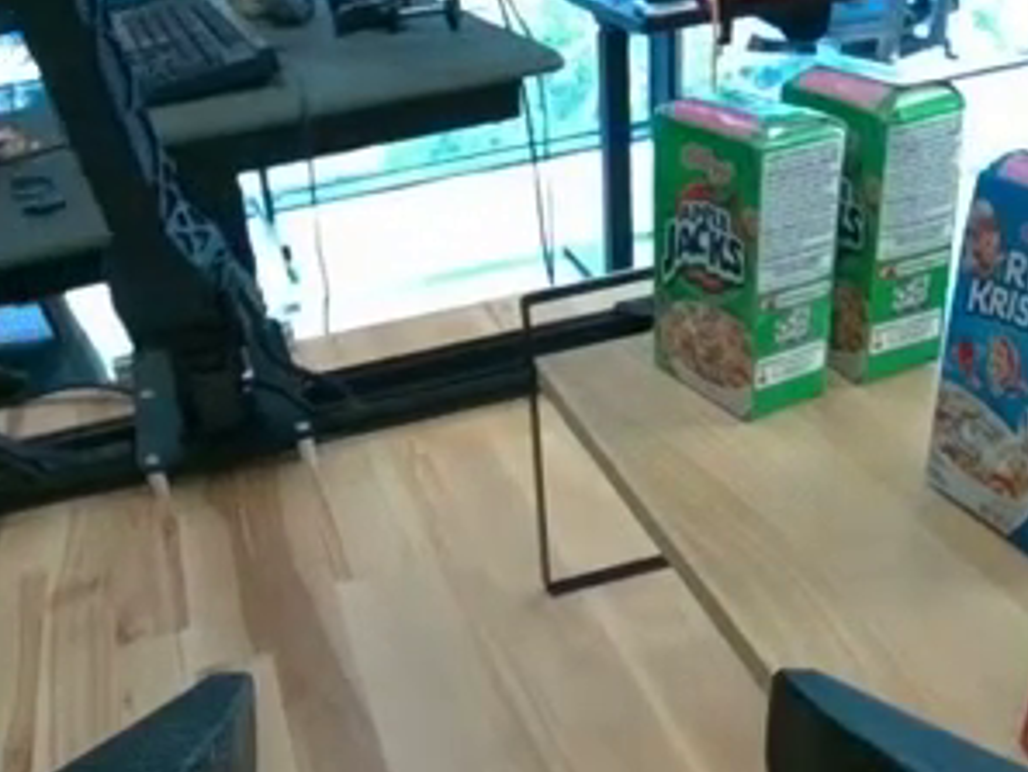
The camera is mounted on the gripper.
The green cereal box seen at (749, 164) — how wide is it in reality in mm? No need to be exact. 74
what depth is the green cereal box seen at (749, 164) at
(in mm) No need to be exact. 431
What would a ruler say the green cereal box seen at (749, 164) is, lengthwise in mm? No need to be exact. 125
